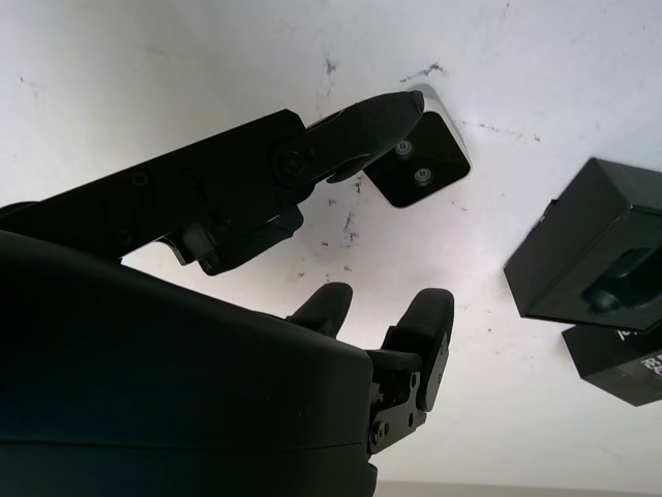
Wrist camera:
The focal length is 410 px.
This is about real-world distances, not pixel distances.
pixel (516, 243) ↔ pixel (118, 180) distance	0.215 metres
pixel (118, 180) camera distance	0.073 metres
pixel (516, 243) depth estimate	0.234 metres
the box seen at (601, 259) depth (from camera)	0.187 metres
depth at pixel (400, 67)	0.166 metres
pixel (481, 20) distance from viewpoint	0.152 metres
pixel (627, 354) z-depth	0.263 metres
pixel (506, 286) depth estimate	0.266 metres
